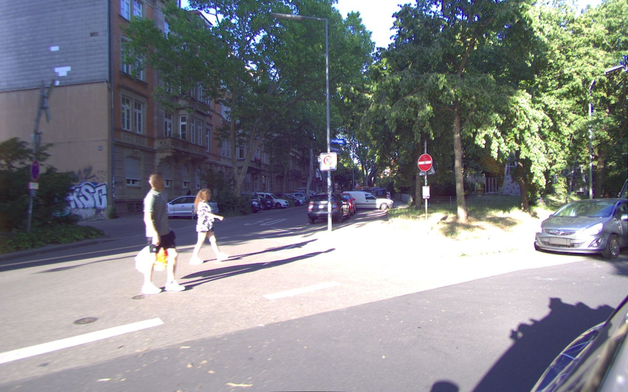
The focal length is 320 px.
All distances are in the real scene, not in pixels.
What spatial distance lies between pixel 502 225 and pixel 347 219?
23.1 ft

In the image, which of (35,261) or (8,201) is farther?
(8,201)

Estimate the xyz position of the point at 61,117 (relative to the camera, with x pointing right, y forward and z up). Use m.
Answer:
(-15.85, 20.75, 4.63)

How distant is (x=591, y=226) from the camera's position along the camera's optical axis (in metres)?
8.07

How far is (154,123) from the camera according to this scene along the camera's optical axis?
24134 mm

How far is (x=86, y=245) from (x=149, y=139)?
15656 millimetres

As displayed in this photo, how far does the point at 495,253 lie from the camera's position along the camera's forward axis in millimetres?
8620

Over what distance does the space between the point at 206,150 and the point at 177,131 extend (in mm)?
5490

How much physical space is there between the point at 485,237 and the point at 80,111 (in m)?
23.4

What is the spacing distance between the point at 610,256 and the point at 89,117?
82.7 feet

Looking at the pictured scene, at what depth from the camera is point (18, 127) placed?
70.3 ft

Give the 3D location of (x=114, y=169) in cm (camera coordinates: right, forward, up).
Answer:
(-1240, 2067, 138)

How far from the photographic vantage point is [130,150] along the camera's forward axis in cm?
2194

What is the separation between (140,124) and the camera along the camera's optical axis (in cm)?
2315

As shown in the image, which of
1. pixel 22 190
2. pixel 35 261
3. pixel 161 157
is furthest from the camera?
pixel 161 157

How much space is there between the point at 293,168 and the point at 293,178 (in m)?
1.95

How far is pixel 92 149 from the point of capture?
795 inches

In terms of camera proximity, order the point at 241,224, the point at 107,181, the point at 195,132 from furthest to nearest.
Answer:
the point at 195,132, the point at 107,181, the point at 241,224

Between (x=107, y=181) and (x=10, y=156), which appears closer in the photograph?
(x=10, y=156)

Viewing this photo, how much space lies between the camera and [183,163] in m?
27.6

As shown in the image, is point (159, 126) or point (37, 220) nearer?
point (37, 220)

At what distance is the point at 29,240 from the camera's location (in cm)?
898

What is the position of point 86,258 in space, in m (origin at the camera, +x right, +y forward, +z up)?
(-5.31, 7.72, -1.51)
